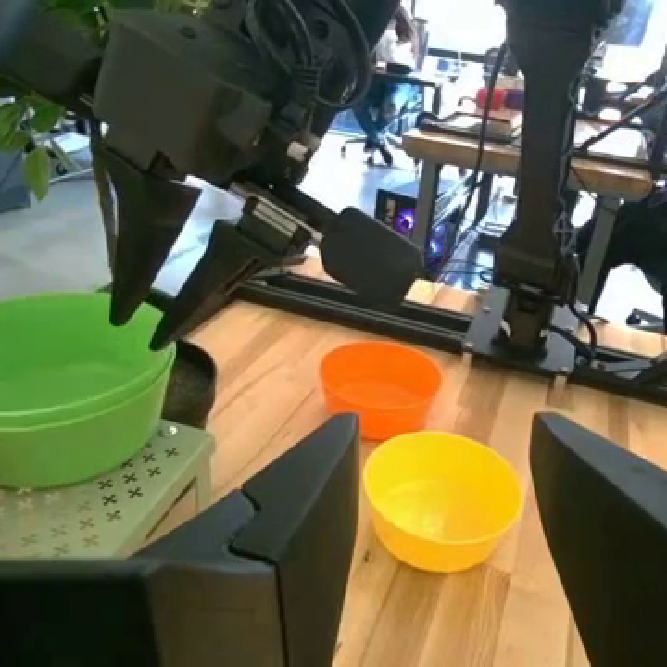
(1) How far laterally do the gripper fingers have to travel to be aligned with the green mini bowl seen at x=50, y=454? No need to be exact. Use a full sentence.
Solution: The sideways correction needed to align the end effector with the green mini bowl seen at x=50, y=454 is 0.16 metres to the left.
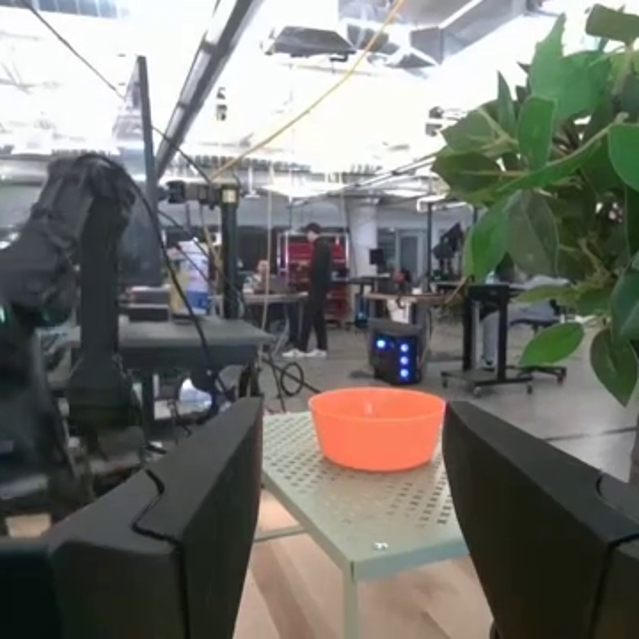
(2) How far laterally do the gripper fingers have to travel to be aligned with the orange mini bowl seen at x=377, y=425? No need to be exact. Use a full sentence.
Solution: The sideways correction needed to align the end effector with the orange mini bowl seen at x=377, y=425 is 0.05 metres to the right.
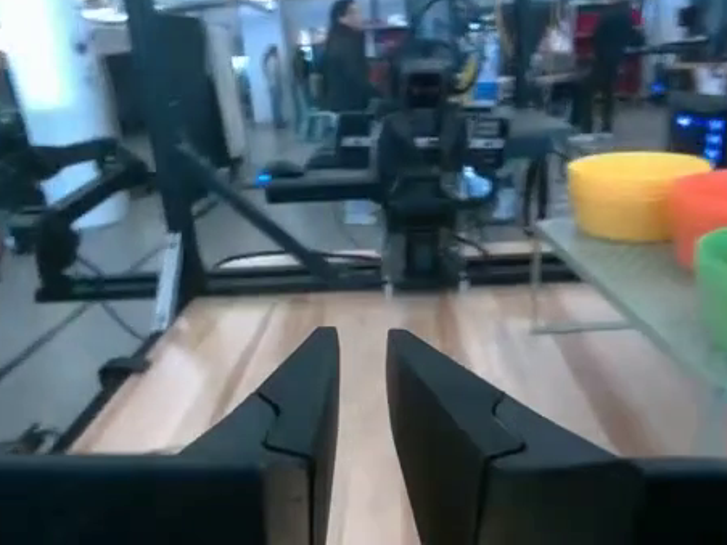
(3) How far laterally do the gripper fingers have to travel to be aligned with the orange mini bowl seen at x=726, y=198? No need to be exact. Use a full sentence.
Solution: The sideways correction needed to align the end effector with the orange mini bowl seen at x=726, y=198 is 0.32 metres to the right.
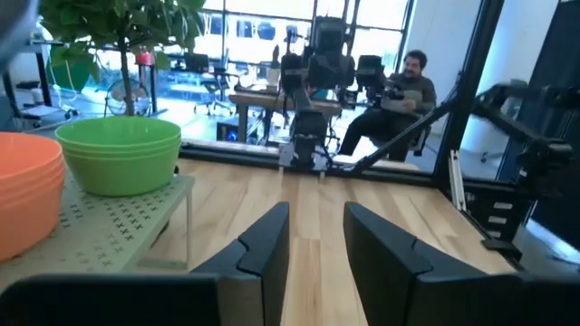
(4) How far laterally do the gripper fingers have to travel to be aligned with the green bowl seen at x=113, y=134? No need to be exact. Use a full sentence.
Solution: The sideways correction needed to align the end effector with the green bowl seen at x=113, y=134 is 0.23 metres to the left.
